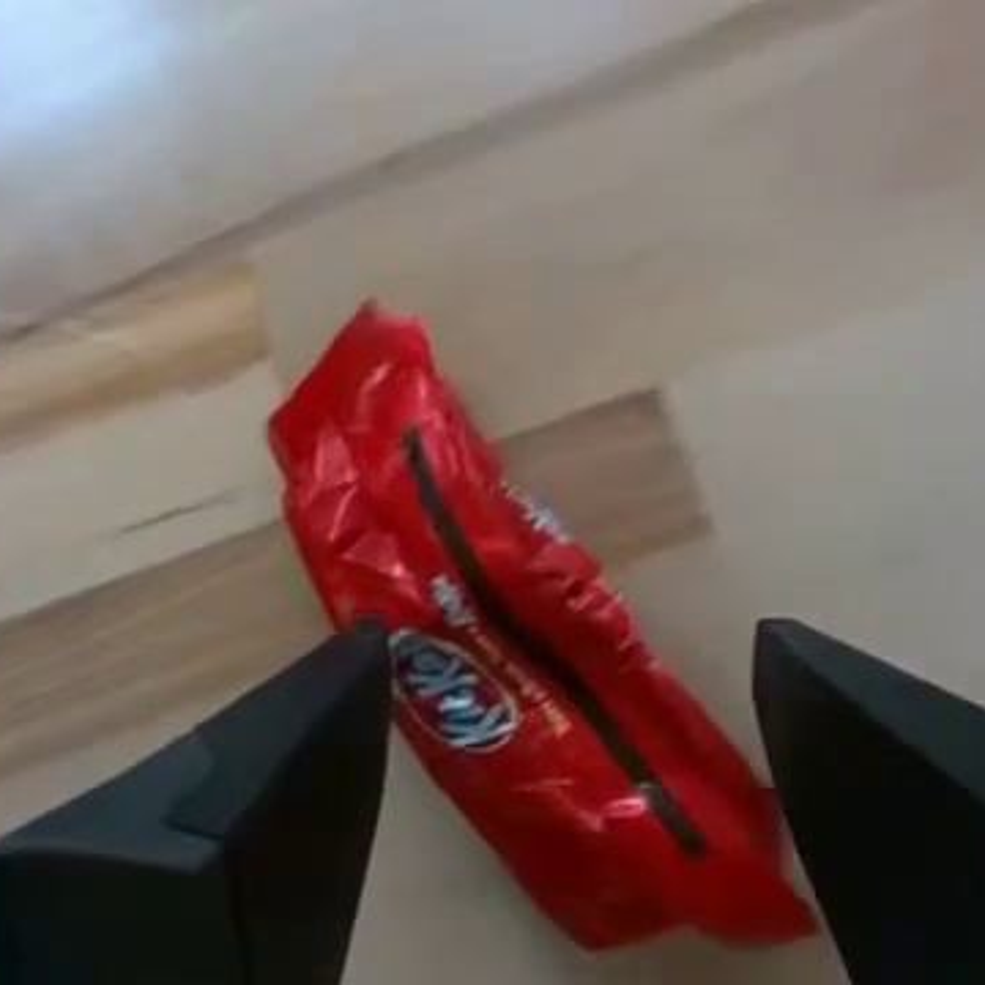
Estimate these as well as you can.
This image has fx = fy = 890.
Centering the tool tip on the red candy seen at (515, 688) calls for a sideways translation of 0.7 cm left.
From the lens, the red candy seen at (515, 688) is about 11.0 cm away.
